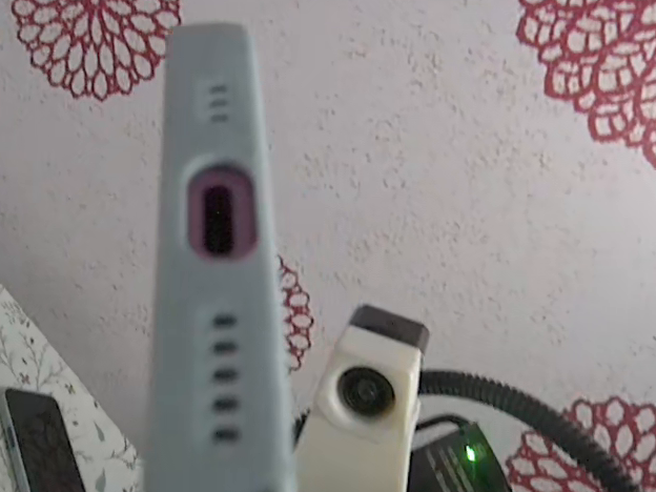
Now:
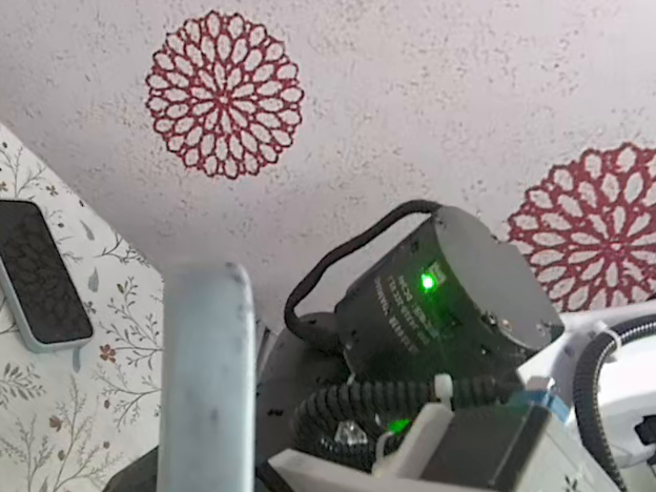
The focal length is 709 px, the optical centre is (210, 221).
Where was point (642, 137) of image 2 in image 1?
[628, 392]
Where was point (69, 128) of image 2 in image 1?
[91, 332]
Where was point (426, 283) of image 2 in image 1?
moved
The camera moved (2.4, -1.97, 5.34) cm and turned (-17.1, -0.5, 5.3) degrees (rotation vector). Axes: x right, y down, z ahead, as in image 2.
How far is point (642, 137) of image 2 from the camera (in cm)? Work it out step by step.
Match in image 1: (628, 392)
Lens distortion: small, but non-square pixels can throw off triangulation
Depth ≈ 66.2 cm
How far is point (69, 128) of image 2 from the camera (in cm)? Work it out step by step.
Match in image 1: (91, 332)
Lens distortion: small, but non-square pixels can throw off triangulation
Depth ≈ 80.5 cm
